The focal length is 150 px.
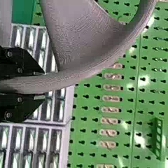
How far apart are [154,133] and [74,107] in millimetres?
369

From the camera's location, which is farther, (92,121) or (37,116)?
(92,121)

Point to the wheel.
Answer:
[73,42]

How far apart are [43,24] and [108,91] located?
41.0 cm

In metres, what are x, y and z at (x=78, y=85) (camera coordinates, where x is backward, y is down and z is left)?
(-0.670, 0.008, 0.020)

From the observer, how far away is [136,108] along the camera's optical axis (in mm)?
643

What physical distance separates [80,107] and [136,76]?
0.28 metres

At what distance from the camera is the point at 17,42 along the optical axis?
1.770 ft

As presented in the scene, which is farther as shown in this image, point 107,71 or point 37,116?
point 107,71

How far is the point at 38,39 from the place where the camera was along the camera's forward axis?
538mm

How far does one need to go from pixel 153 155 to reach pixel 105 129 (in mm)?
245

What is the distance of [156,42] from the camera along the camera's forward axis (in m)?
0.66

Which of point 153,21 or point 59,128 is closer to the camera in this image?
point 59,128

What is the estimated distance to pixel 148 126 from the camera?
2.080 ft

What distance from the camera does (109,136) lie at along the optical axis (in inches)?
25.24

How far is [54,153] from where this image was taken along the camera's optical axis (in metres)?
0.50

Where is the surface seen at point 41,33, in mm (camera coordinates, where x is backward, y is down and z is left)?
(-541, -173, 144)

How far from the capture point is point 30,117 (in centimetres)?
52.4
